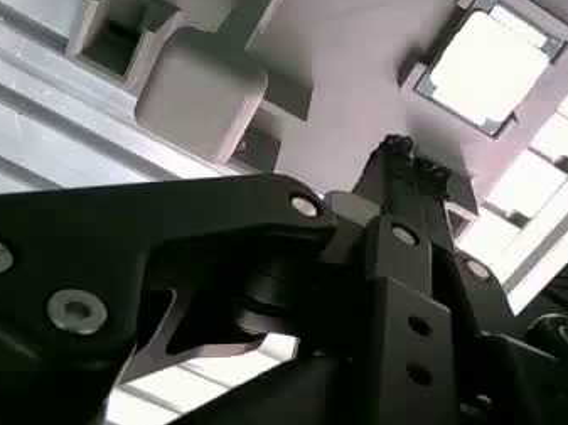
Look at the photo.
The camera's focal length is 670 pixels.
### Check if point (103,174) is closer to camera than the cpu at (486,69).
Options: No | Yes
No

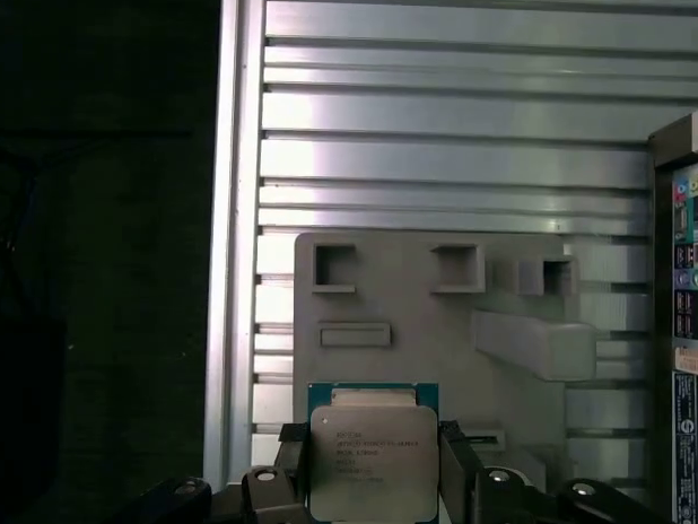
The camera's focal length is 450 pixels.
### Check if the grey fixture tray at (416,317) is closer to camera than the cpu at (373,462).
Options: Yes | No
No

